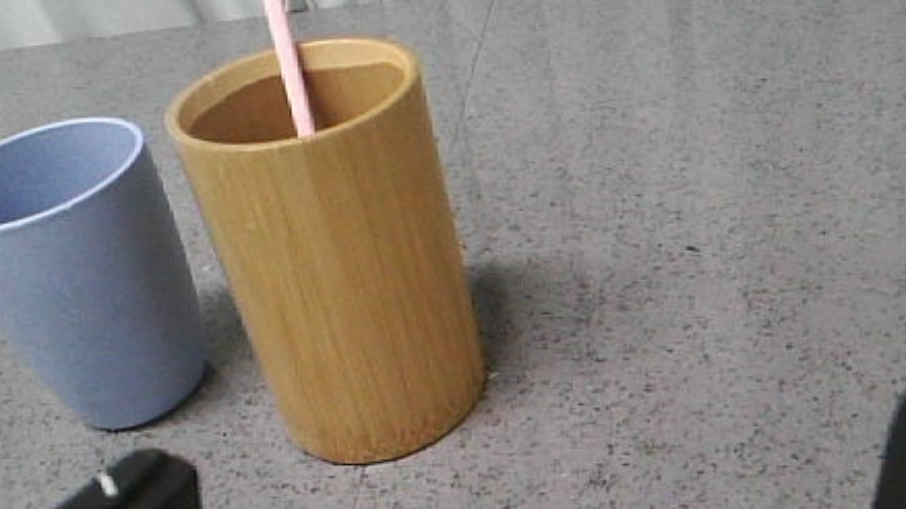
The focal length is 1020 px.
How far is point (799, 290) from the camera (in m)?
0.408
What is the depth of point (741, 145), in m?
0.510
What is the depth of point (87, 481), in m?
0.385
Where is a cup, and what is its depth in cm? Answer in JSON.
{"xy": [54, 228], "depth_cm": 33.8}
